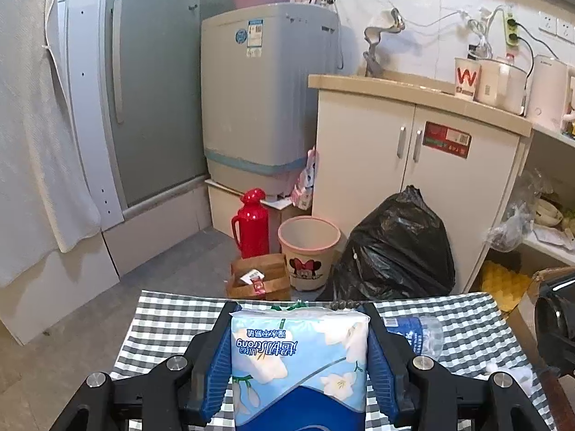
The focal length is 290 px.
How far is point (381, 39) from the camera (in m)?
1.009
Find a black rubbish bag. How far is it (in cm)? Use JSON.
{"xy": [397, 255], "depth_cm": 83.7}
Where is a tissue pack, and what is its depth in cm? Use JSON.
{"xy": [298, 363], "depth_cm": 9.2}
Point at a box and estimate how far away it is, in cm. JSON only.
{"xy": [277, 286], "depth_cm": 81.9}
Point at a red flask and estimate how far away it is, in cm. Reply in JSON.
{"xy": [251, 217], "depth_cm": 104.3}
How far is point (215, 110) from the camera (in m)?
1.087
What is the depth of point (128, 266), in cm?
115.3
